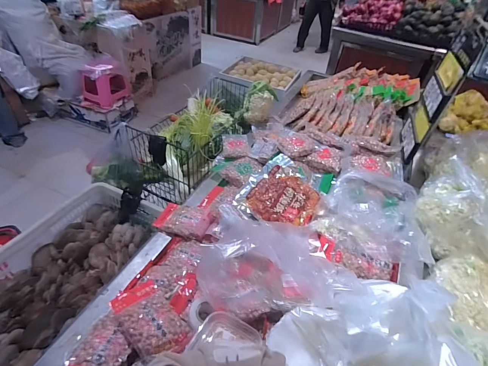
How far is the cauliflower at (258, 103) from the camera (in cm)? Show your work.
Edge pixels: (268, 84), (247, 123)
Actual size ≈ 19.1 cm
Size in the image = √((268 - 247)² + (123 - 84)²) = 44 px
Focal length ≈ 290 px
Distance from the camera = focal length · actual size / size in the image = 290 · 19.1 / 44 = 125.9 cm
